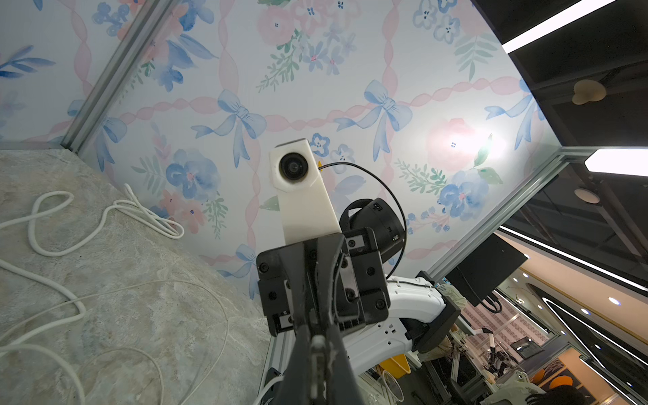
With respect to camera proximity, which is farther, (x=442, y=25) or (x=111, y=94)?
(x=111, y=94)

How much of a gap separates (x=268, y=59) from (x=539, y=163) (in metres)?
0.77

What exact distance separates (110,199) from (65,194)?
0.09 meters

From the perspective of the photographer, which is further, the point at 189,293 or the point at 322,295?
the point at 189,293

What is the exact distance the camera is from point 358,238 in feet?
0.61

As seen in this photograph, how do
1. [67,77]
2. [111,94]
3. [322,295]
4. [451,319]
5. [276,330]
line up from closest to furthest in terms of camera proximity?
[322,295]
[276,330]
[451,319]
[67,77]
[111,94]

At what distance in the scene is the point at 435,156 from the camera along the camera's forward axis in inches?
24.30

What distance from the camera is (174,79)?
1.925 ft

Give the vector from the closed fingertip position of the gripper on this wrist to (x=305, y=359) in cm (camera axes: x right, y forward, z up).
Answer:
(-0.5, -2.2, 0.4)

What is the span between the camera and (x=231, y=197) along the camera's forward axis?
0.66m

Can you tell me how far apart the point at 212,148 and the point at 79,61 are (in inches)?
12.15

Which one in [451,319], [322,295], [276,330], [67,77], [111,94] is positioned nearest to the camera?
[322,295]

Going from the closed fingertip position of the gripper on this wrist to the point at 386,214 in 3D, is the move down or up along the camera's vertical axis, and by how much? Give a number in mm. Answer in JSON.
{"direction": "up", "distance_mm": 42}

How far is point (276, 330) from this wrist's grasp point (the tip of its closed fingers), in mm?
103

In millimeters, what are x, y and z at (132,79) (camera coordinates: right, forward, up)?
(-484, 587, 309)

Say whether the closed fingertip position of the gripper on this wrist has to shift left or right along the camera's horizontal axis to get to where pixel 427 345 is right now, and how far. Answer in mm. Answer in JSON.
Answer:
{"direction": "right", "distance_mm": 205}

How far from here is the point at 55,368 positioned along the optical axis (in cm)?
30.5

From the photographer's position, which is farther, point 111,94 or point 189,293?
point 111,94

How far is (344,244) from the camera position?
16.4 cm

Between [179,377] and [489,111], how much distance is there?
34.75 inches

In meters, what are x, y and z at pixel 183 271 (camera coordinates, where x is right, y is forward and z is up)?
(-0.343, 0.572, -0.155)

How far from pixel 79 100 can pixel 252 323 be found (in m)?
0.68

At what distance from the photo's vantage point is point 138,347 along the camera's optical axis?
1.283 feet

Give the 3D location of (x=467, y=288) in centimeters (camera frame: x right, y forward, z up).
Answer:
(51.1, 78.2, -26.4)

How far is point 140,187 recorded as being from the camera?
65.2 cm

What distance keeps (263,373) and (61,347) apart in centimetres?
36.9

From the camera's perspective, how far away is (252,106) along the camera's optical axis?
59.9cm
